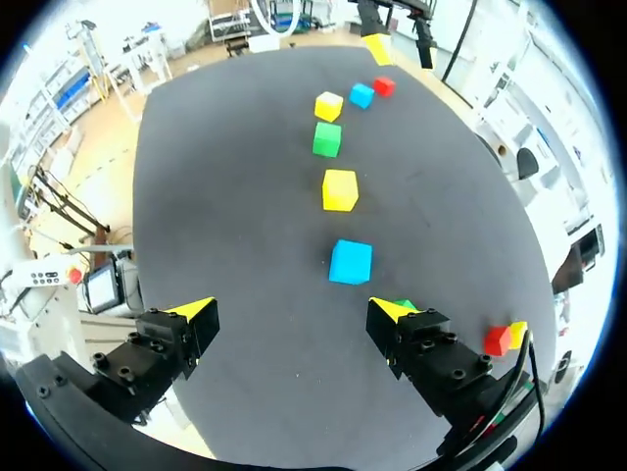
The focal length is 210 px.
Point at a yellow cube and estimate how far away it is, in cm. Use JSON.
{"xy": [340, 193], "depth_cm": 19.1}
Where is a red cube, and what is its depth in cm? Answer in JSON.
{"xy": [384, 85], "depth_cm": 30.5}
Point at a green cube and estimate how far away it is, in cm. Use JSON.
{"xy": [327, 139], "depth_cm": 22.1}
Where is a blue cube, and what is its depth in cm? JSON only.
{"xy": [351, 257], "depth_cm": 16.6}
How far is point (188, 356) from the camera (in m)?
0.06
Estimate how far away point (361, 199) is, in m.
0.23
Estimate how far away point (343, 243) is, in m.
0.17
